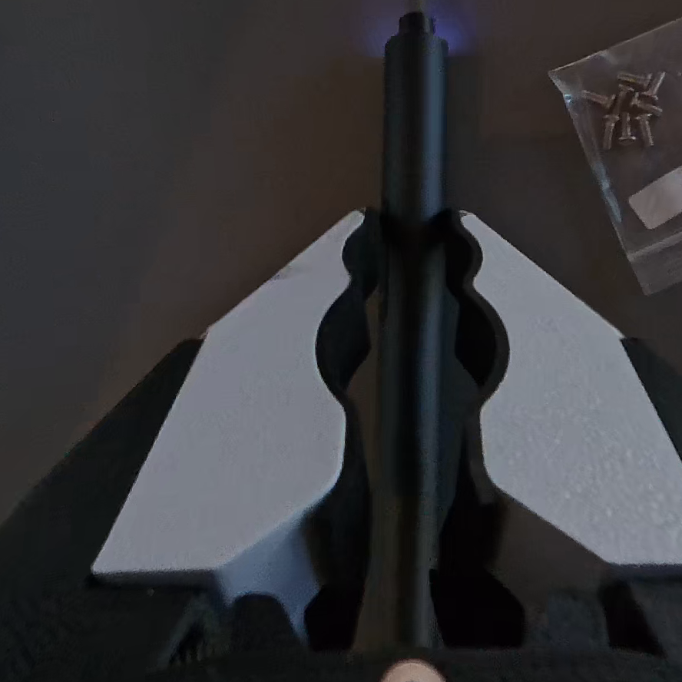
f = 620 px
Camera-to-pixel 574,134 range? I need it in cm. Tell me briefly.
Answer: 14.6 cm from the camera.
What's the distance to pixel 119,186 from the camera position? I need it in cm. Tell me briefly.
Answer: Close to 18.7 cm.
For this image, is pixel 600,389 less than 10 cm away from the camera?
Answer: Yes
